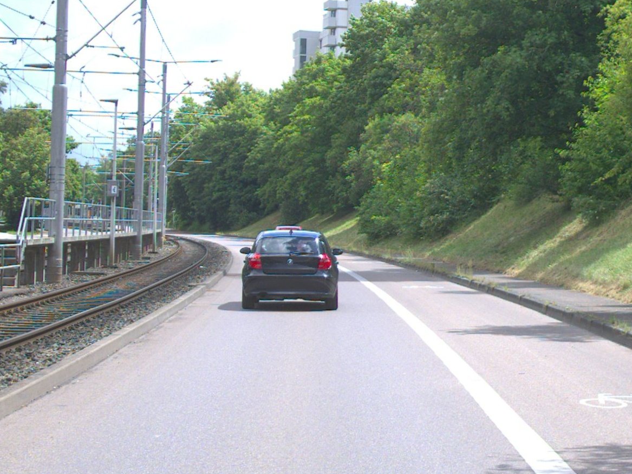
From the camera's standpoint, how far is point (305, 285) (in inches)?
1260

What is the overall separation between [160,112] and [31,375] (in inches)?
2291

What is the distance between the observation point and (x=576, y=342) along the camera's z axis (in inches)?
968

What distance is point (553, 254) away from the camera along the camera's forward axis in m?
51.3

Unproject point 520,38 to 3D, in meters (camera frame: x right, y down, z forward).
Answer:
(6.43, -6.19, 58.12)

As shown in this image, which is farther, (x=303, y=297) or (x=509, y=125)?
(x=509, y=125)

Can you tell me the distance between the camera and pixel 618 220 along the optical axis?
158ft

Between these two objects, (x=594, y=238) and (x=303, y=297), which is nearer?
(x=303, y=297)

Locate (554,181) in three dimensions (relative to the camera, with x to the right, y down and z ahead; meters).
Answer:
(8.95, -2.06, 69.56)

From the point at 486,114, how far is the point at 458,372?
122 feet

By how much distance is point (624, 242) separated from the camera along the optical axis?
4303 cm

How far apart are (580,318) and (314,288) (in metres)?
4.85

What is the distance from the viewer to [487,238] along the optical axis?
71286 millimetres

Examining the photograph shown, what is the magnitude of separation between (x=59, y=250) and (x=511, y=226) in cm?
2653

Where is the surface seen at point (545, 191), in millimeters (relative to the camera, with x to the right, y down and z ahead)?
(8602, -1695, 69235)

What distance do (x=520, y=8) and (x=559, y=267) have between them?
473 inches

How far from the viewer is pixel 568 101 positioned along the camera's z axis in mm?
55222

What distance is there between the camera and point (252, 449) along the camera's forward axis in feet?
41.8

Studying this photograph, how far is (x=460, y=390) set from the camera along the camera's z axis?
17434mm

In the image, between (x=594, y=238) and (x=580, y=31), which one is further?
(x=580, y=31)

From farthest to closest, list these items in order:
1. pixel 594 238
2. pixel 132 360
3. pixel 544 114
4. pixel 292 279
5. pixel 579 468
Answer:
pixel 544 114, pixel 594 238, pixel 292 279, pixel 132 360, pixel 579 468

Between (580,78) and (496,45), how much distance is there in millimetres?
7160

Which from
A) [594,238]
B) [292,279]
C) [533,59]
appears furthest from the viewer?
[533,59]
